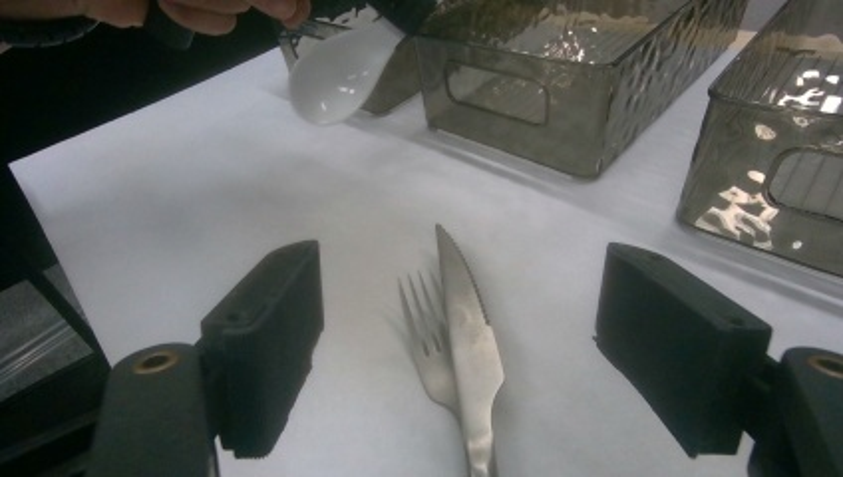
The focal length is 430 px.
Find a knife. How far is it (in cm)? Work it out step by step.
Location: (478, 368)
Edges: (451, 352), (496, 346)
Apparent span = sqrt((496 - 451)^2 + (352 - 346)^2) = 45 px
True span ≈ 2.0 cm
Distance from the camera = focal length * true span / apparent span = 430 * 2.0 / 45 = 19.1 cm
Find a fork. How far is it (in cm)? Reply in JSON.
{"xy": [426, 322], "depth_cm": 22.0}
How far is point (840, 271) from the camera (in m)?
0.195
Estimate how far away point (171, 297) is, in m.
0.262
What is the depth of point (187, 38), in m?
0.239
